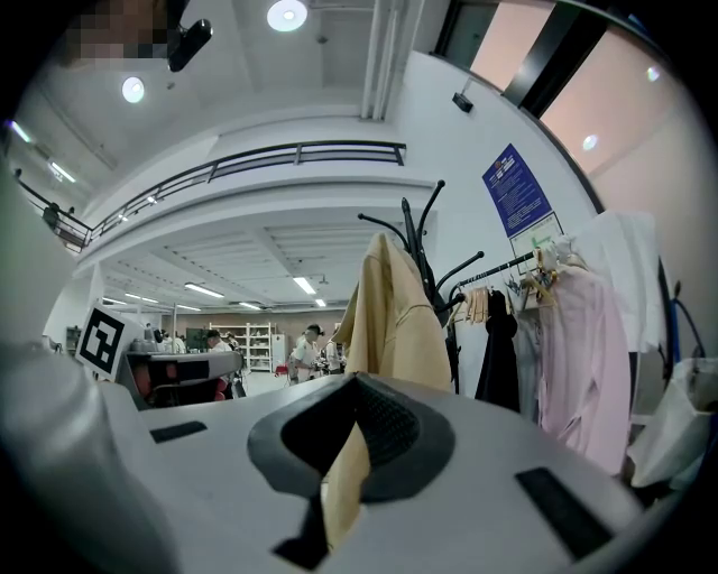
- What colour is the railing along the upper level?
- Black
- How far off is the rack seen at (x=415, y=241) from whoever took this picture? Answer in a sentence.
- Along the camera's viewing axis, the rack seen at (x=415, y=241) is 1.7 feet out.
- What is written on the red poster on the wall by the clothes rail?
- The poster is blue, not red, and its text is too small to read.
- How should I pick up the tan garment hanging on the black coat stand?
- Grip the fabric near where it hangs, lift it up off the hook, and then move it away without pulling the stand over.
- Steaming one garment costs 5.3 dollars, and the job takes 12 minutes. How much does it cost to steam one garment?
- 5.3 dollars
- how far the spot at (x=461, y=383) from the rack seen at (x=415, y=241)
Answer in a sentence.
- As the crow flies, the spot at (x=461, y=383) to the rack seen at (x=415, y=241) is 3.9 feet.
